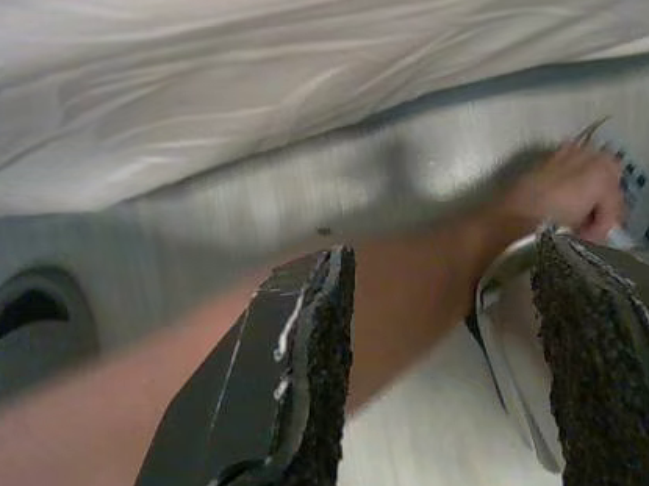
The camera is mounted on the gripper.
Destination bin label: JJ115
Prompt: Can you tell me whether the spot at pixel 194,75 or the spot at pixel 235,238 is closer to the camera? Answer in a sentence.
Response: The spot at pixel 194,75 is closest.

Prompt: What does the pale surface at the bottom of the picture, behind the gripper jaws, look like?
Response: A smooth, pale, whitish surface

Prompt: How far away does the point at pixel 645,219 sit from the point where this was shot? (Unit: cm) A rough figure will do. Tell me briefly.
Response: Roughly 58 cm.

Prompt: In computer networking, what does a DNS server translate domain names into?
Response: IP addresses

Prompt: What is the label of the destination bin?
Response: The destination bin label is JJ115.

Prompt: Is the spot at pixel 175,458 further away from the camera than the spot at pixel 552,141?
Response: no

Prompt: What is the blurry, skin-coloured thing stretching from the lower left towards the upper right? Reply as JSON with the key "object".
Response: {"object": "a person's arm"}

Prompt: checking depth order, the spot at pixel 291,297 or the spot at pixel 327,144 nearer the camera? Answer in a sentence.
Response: Pretty sure it's the spot at pixel 291,297.

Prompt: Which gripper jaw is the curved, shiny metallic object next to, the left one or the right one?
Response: The curved, shiny metallic object is next to the right gripper jaw.

